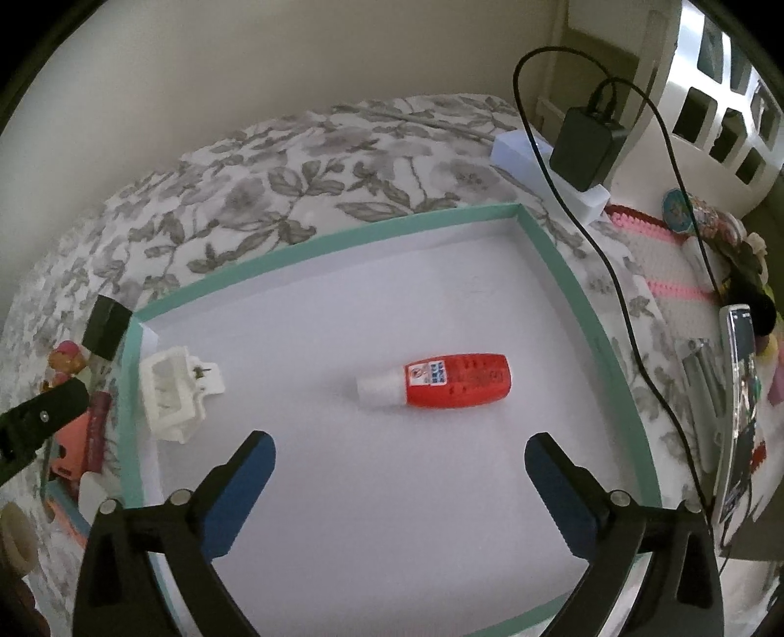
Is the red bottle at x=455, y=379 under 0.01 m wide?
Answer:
Nope.
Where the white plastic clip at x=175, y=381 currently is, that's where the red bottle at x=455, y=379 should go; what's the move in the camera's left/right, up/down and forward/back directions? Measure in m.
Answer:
0.150 m to the left; 0.005 m down; 0.000 m back.
